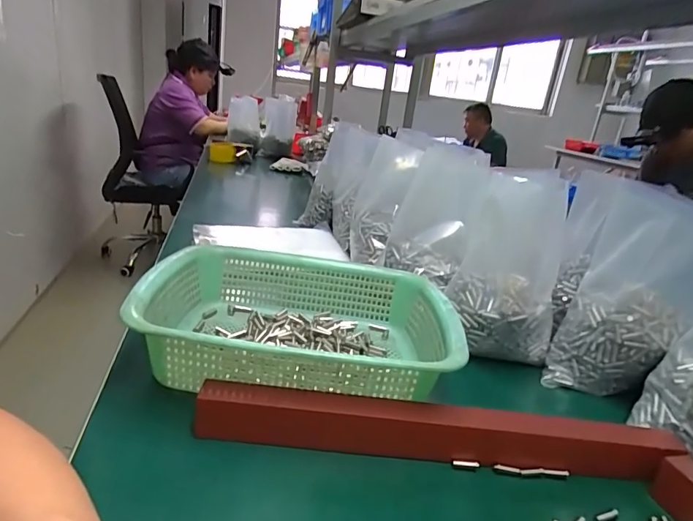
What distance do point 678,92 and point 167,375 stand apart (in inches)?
56.46

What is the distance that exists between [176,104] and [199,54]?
0.267 meters

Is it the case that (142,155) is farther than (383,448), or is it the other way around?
(142,155)

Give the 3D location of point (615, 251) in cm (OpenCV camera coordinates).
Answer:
(29.7, -1.0, 49.5)

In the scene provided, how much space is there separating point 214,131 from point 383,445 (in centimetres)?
202.3

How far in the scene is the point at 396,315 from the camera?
22.00 inches

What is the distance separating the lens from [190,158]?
2219mm

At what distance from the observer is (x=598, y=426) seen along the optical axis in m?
0.385

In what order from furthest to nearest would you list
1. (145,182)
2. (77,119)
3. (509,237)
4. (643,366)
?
(145,182) → (77,119) → (509,237) → (643,366)

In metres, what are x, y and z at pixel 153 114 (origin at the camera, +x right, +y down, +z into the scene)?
(-0.985, -0.746, 2.301)

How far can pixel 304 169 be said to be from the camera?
154.0 centimetres

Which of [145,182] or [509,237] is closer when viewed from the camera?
[509,237]

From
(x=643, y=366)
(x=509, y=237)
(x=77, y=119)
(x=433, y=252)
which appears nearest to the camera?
(x=643, y=366)

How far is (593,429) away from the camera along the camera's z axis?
0.382 m

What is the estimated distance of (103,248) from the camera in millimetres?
2445

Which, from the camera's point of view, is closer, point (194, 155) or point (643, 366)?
point (643, 366)

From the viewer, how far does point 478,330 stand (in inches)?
20.32

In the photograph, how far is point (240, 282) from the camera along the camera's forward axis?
55.4cm

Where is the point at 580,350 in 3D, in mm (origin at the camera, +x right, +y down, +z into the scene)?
(259, 100, 497)

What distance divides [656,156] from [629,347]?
1.161 metres

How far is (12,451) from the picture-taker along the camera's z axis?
26.4 cm

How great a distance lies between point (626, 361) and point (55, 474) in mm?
505
